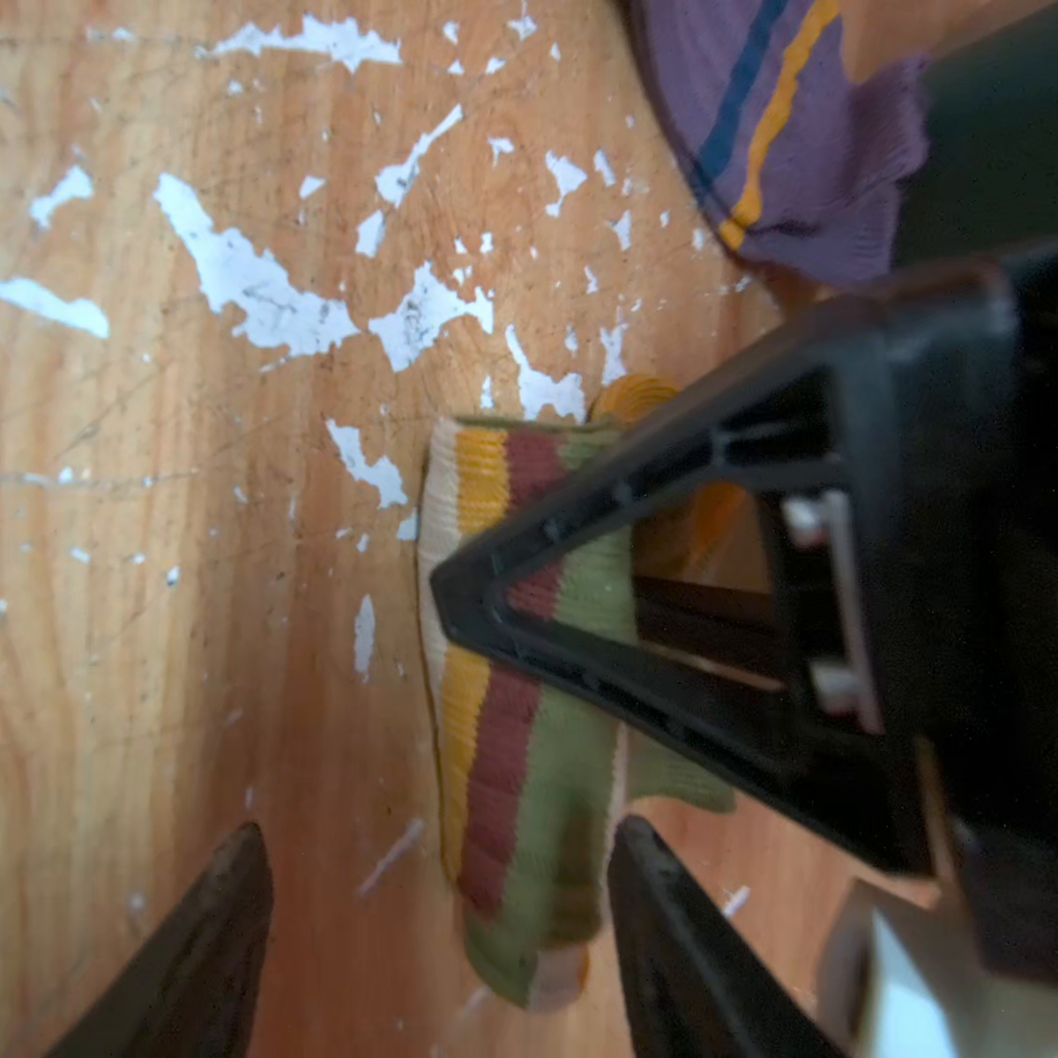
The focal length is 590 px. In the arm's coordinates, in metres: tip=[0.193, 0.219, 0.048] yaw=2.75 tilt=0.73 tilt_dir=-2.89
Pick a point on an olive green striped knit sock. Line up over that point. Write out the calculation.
Olive green striped knit sock: pixel (532, 759)
Where the gripper would land: (343, 766)
Error right in the picture ≈ 0.025 m
Error up in the picture ≈ 0.004 m
Picture right, in the arm's axes = (cos(yaw), sin(yaw)) = (cos(2.75), sin(2.75)) = (-0.924, 0.382)
Picture up, in the arm's axes = (-sin(yaw), cos(yaw)) = (-0.382, -0.924)
Move = error right × picture right + error up × picture up = 0.025 × (-0.924, 0.382) + 0.004 × (-0.382, -0.924) = (-0.025, 0.006) m
Target = tip + move = (0.193, 0.219) + (-0.025, 0.006) = (0.168, 0.225) m
Length of the move = √((-0.025)² + 0.006²) = 0.026 m
Lined up already (within 0.02 m)? 0.026 ≥ 0.02, so no
